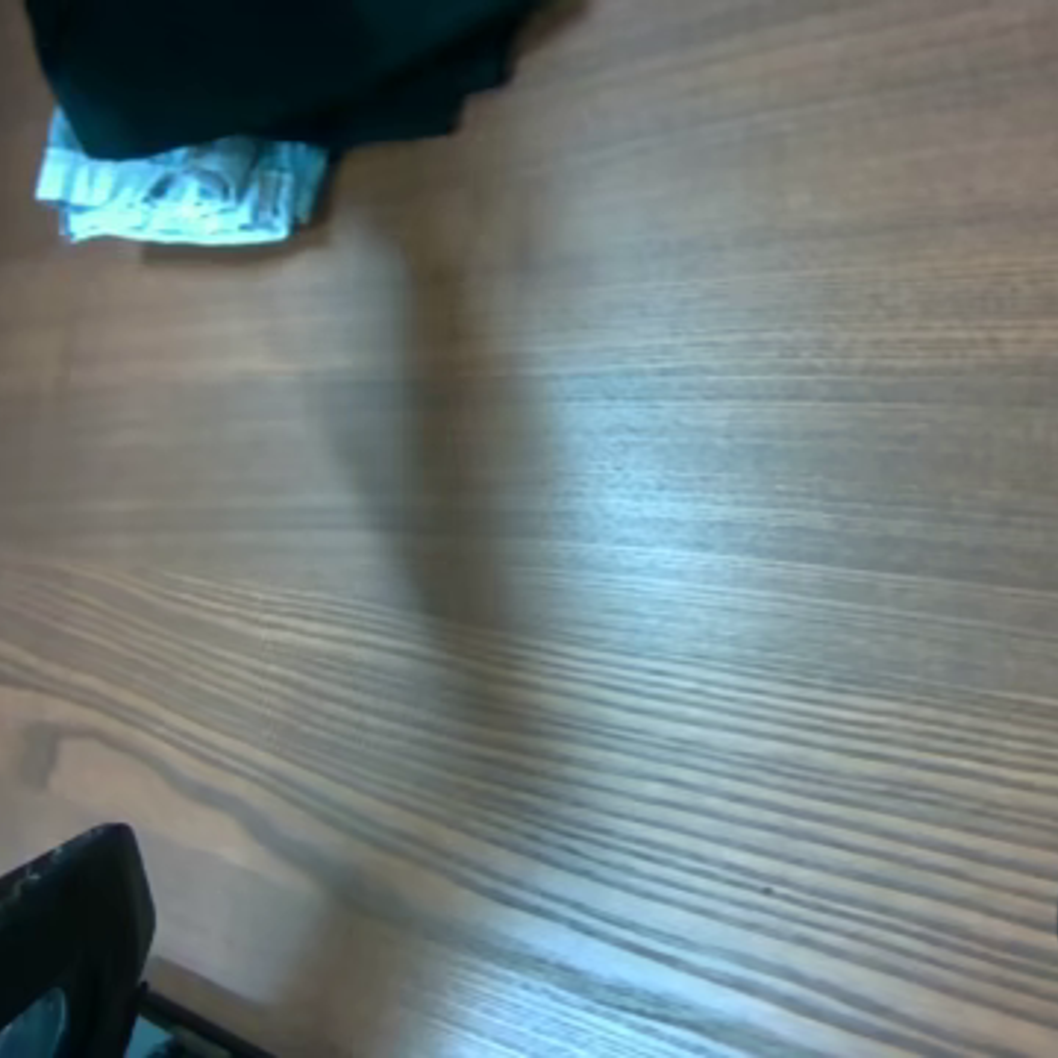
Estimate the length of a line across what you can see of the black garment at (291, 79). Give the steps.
Physical span ≈ 22.7 cm
Opposite edges: (48, 79), (506, 79)
Span in pixels = 506 − 48 = 458 px
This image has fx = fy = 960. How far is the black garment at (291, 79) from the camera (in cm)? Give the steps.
Depth = focal length × physical span ÷ span in pixels = 960 × 22.7 ÷ 458 = 47.6 cm
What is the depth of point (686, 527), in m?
0.399
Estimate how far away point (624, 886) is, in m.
0.389
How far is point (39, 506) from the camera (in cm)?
66.2
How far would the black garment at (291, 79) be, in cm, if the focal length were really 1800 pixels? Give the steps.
Depth = focal length × physical span ÷ span in pixels = 1800 × 22.7 ÷ 458 = 89.2 cm
